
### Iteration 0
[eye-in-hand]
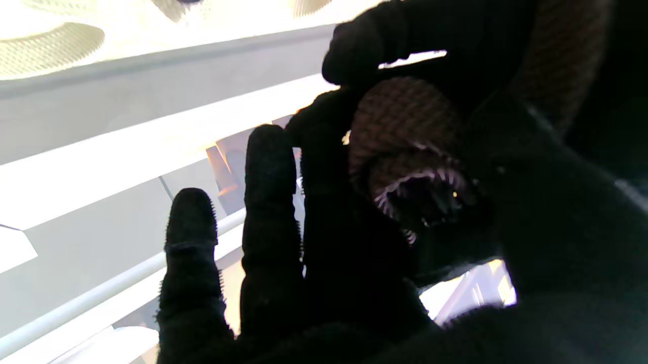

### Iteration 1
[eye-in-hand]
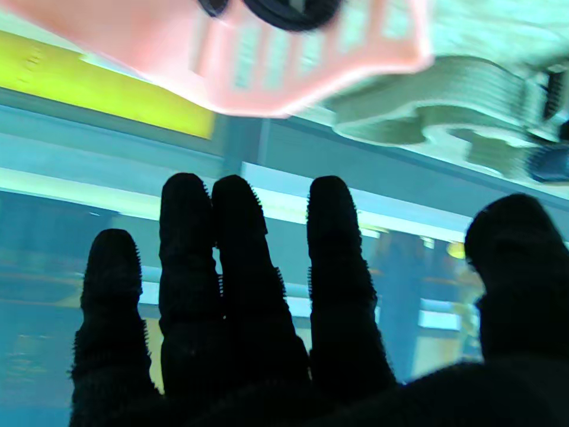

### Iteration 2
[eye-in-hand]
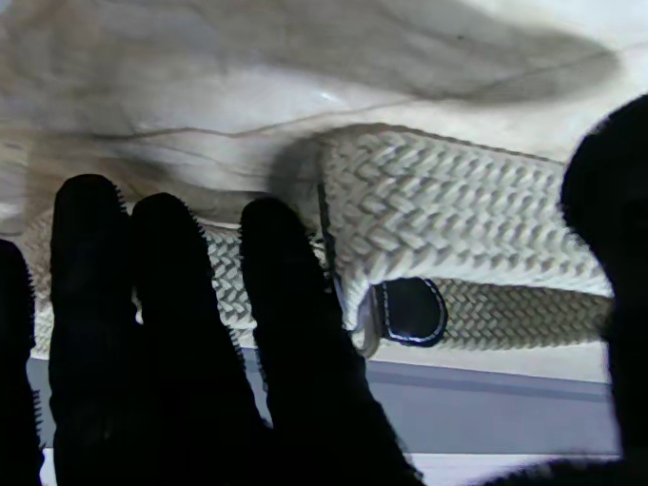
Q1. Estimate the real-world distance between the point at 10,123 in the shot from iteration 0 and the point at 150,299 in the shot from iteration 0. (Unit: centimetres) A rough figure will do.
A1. The real-world distance between the point at 10,123 in the shot from iteration 0 and the point at 150,299 in the shot from iteration 0 is approximately 24 centimetres.

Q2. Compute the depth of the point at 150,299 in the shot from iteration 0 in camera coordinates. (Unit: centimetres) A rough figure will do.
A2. The camera's distance to the point at 150,299 in the shot from iteration 0 comes out to 32 centimetres.

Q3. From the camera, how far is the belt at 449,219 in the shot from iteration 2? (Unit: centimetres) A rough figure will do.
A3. As far as I can tell, the belt at 449,219 in the shot from iteration 2 is 11 centimetres from the camera.

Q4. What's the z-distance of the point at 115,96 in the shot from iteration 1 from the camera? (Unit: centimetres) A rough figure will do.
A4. The photo places the point at 115,96 in the shot from iteration 1 at a depth of 38 centimetres.

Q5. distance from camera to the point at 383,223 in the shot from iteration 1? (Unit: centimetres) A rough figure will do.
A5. The distance from the camera to the point at 383,223 in the shot from iteration 1 is 52 centimetres.

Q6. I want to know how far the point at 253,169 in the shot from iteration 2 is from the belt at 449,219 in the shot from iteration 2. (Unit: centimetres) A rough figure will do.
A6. The real-world distance between the point at 253,169 in the shot from iteration 2 and the belt at 449,219 in the shot from iteration 2 is approximately 5 centimetres.

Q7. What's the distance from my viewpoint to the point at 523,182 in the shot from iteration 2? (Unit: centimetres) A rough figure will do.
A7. The camera sees the point at 523,182 in the shot from iteration 2 at a depth of 13 centimetres.

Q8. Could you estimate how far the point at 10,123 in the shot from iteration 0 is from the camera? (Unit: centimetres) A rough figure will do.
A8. The point at 10,123 in the shot from iteration 0 lies at roughly 29 centimetres from the camera.

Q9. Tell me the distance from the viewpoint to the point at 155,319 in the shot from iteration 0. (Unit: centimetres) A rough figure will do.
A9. From where the picture was taken, the point at 155,319 in the shot from iteration 0 is about 32 centimetres away.

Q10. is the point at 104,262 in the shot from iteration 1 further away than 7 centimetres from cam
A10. Yes.

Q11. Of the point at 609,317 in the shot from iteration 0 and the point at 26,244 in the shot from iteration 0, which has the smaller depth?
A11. When the point at 609,317 in the shot from iteration 0 and the point at 26,244 in the shot from iteration 0 are compared by distance to the camera, the closer is the point at 609,317 in the shot from iteration 0.

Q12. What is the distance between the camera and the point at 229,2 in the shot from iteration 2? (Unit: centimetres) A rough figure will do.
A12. The range from the camera to the point at 229,2 in the shot from iteration 2 is 8 centimetres.

